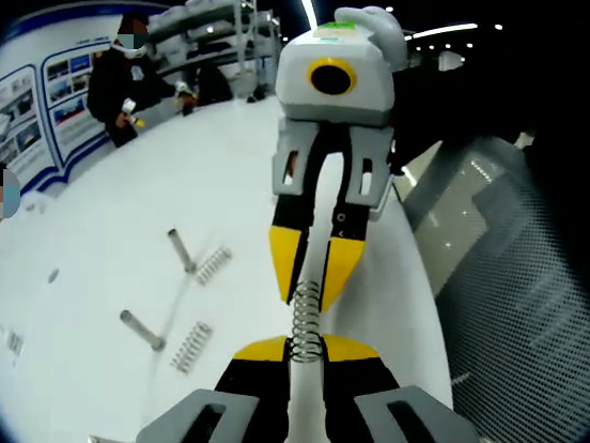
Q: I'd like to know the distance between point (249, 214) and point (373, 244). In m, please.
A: 0.175 meters.
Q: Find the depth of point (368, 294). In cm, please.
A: 20.7 centimeters.
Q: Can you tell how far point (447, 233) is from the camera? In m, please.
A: 0.244 meters.
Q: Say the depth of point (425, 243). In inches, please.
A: 10.6 inches.
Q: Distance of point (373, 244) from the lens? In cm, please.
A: 26.0 centimeters.
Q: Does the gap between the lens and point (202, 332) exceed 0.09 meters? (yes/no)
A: Yes.
